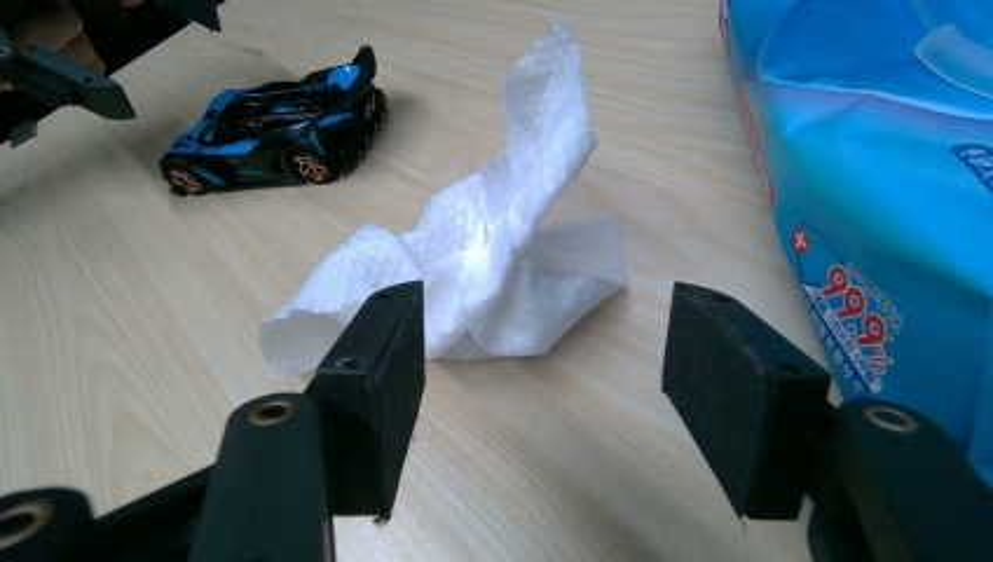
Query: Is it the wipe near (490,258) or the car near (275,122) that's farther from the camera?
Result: the car
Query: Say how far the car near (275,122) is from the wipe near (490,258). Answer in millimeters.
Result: approx. 173 mm
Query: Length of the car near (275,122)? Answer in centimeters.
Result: approx. 13 cm
